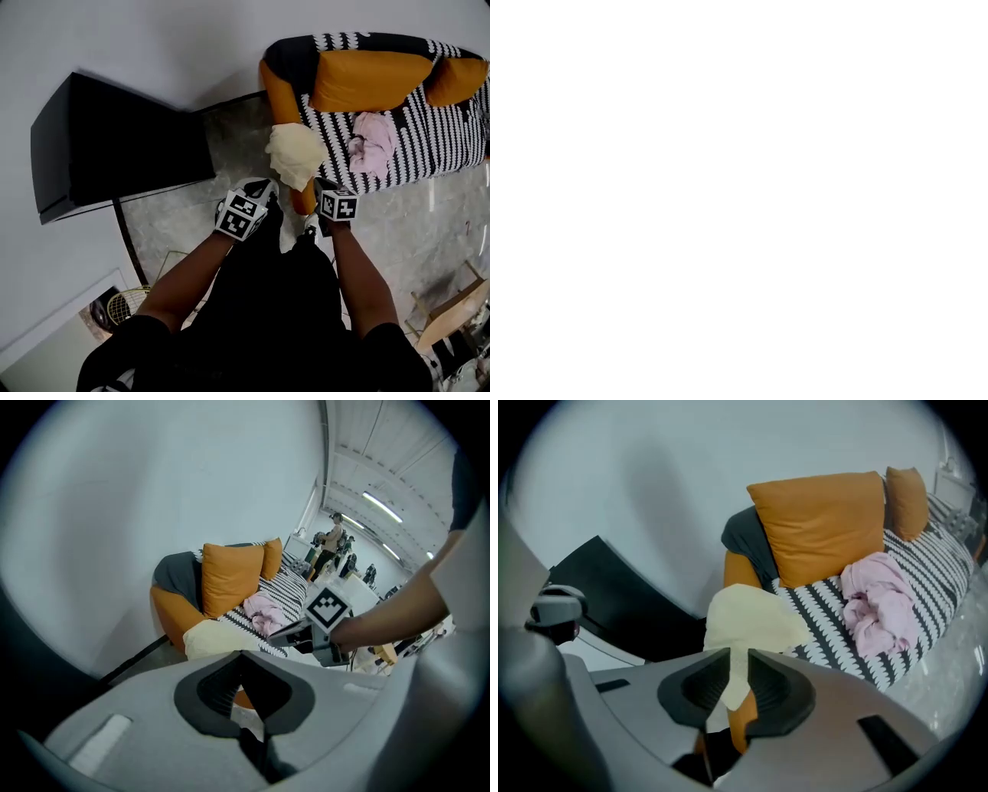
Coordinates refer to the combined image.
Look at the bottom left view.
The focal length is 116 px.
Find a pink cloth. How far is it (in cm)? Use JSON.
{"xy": [263, 611], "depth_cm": 60.2}
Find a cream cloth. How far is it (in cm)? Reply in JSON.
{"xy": [218, 639], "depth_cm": 32.4}
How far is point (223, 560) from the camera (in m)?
0.487
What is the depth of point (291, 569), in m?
1.523
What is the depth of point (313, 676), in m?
0.052
